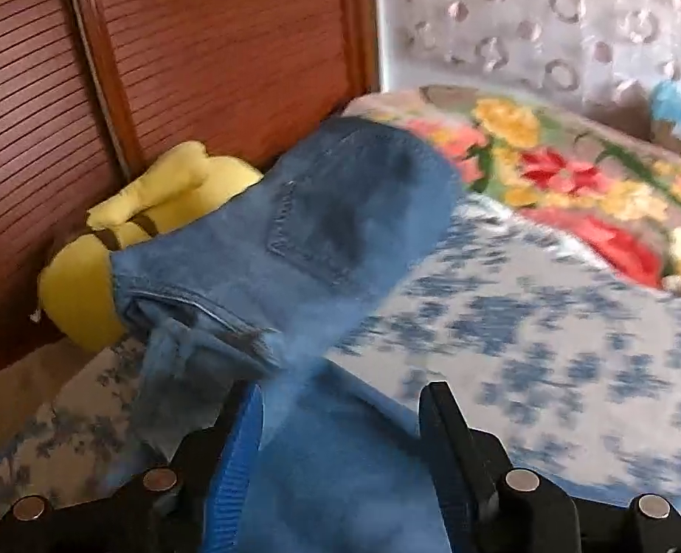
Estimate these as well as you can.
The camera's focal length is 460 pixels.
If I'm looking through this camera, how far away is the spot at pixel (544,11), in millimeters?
Approx. 1461 millimeters
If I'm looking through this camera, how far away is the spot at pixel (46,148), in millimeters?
Approx. 580 millimeters
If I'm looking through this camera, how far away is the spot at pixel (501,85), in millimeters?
Approx. 1782 millimeters
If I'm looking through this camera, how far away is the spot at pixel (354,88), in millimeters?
Approx. 1150 millimeters
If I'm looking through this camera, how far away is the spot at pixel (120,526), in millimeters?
Approx. 62 millimeters
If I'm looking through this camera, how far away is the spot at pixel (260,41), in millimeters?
Approx. 837 millimeters
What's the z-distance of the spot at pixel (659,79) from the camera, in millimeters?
Approx. 1325 millimeters
